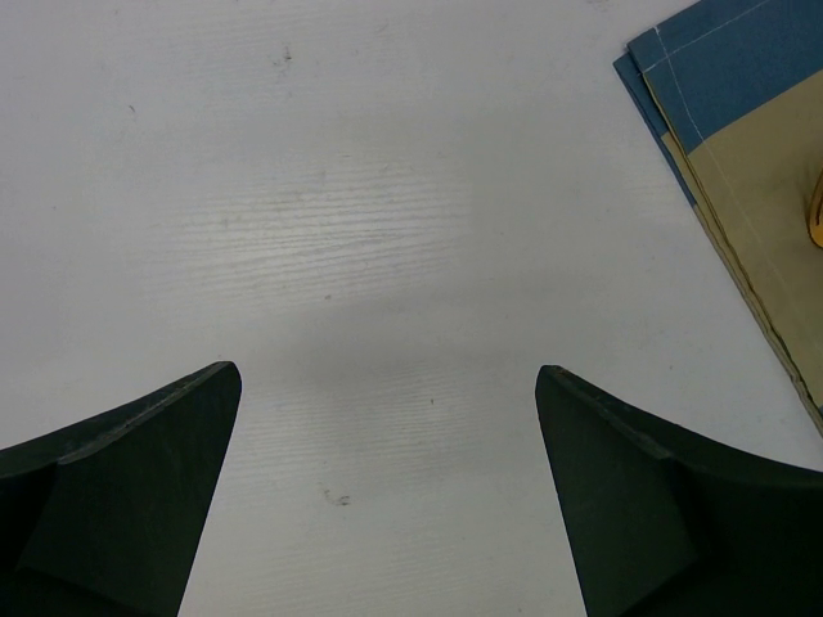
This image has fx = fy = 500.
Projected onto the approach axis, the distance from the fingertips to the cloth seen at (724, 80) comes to 23.9 cm.
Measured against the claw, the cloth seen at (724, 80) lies right.
